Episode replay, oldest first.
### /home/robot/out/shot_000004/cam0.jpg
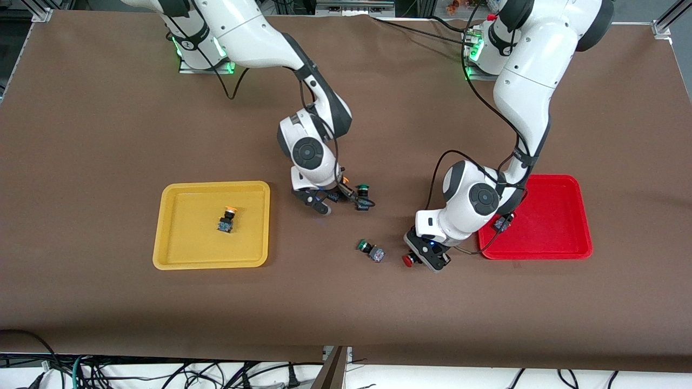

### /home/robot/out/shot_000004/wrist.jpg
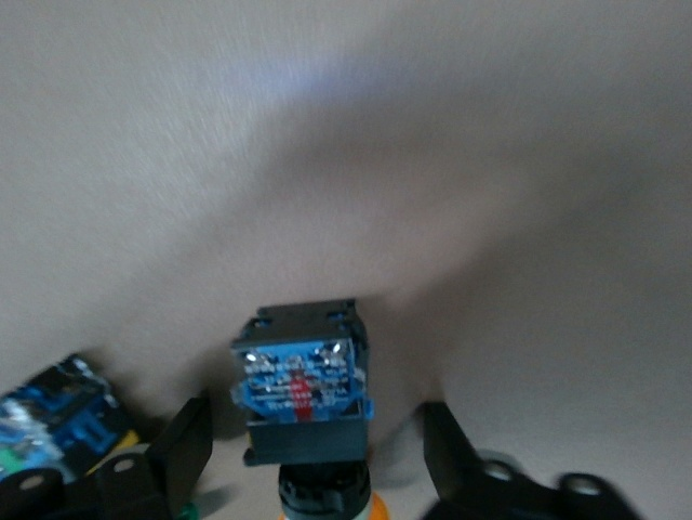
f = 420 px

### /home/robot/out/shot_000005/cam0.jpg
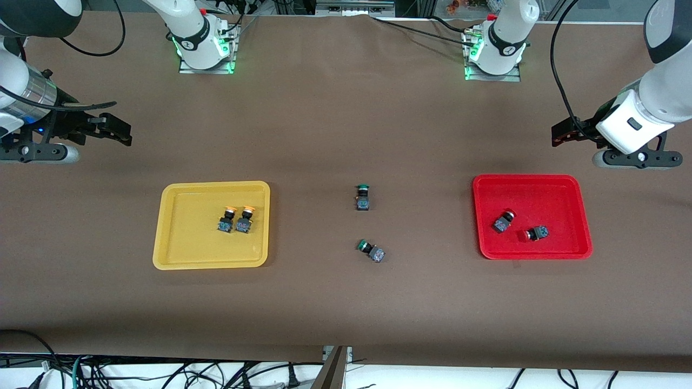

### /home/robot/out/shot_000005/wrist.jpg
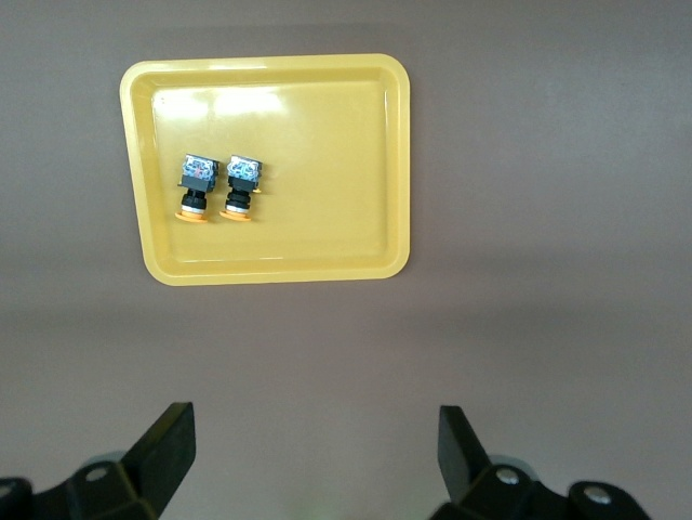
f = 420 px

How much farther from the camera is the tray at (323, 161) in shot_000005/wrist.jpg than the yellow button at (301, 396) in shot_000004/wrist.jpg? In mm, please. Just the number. 413
